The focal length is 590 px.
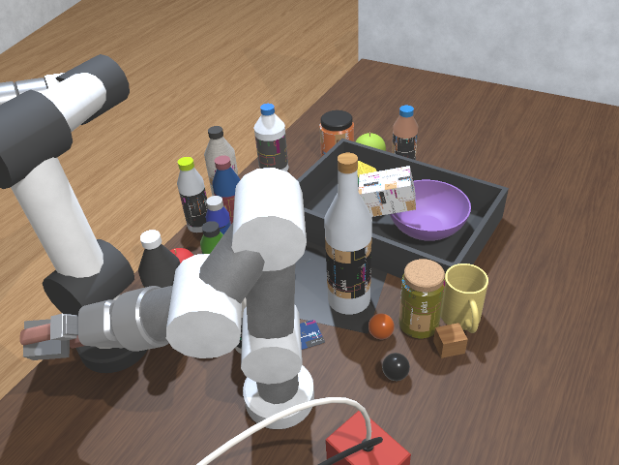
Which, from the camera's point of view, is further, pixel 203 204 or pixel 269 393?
pixel 203 204

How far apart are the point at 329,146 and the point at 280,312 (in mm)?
684

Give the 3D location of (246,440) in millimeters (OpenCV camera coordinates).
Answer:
(-93, 303, 864)

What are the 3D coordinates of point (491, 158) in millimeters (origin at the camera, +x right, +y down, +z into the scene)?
(422, -171, 1369)

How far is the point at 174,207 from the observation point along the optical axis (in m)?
2.381

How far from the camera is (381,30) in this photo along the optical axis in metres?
1.713

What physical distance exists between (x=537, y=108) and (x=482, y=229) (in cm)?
61.3

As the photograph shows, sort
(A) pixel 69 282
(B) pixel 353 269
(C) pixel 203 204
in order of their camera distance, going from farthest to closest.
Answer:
(C) pixel 203 204, (B) pixel 353 269, (A) pixel 69 282

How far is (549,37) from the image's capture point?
149.6 cm

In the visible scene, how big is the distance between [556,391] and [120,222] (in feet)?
6.032

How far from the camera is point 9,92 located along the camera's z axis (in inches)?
38.29

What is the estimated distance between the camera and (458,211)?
1184 millimetres

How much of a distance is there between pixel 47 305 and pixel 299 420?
1.433 meters

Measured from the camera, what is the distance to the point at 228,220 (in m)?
1.129

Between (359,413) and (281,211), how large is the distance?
345 millimetres

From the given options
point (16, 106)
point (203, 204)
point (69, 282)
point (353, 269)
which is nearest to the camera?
point (16, 106)

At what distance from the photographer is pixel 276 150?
1.314m

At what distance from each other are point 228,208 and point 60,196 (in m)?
0.410

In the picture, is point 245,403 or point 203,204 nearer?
point 245,403

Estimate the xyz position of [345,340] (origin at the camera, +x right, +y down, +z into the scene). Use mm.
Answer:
(61, 181, 992)

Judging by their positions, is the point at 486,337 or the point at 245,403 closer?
the point at 245,403

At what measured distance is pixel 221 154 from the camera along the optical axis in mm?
1190

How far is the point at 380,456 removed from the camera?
76.8 cm
